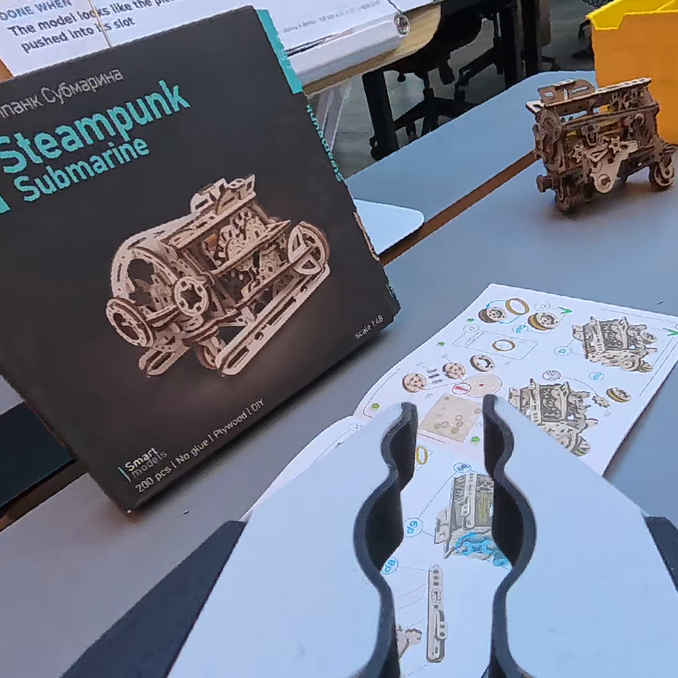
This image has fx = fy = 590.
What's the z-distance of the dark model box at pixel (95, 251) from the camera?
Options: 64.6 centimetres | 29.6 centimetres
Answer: 29.6 centimetres
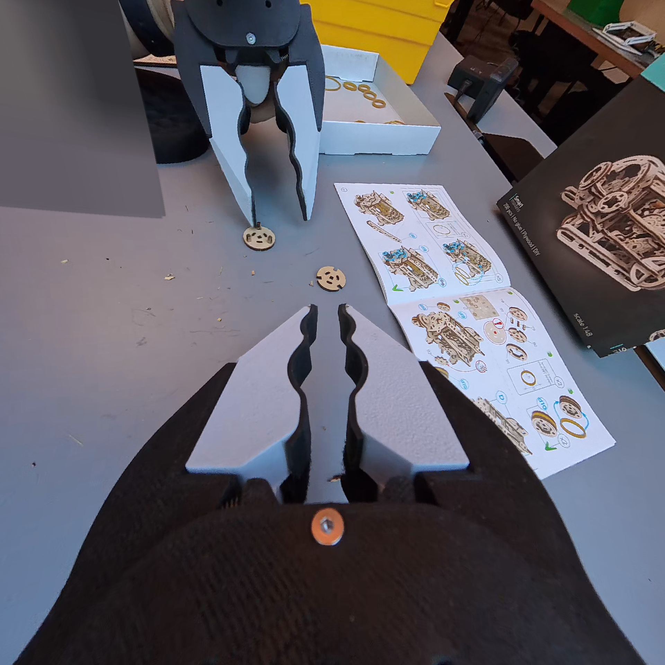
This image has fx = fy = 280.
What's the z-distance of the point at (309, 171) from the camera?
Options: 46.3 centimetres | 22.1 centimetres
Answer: 22.1 centimetres
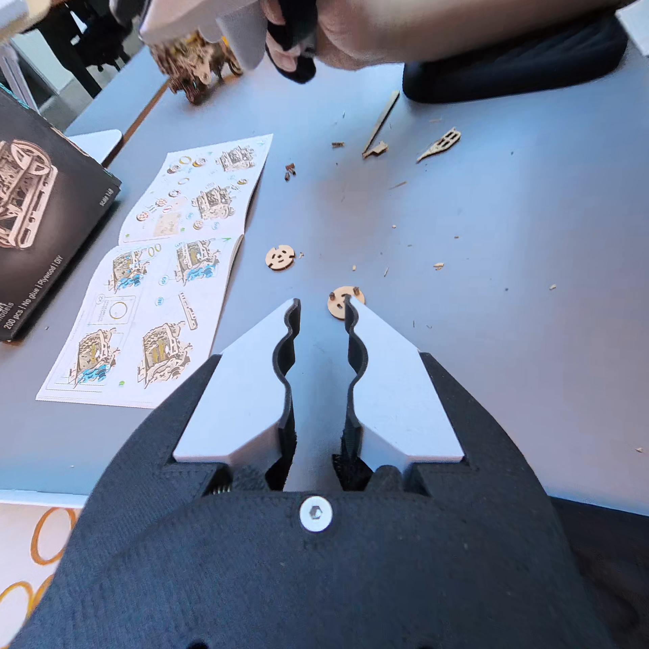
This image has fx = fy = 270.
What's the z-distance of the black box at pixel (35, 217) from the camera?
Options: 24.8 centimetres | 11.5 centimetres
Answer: 24.8 centimetres
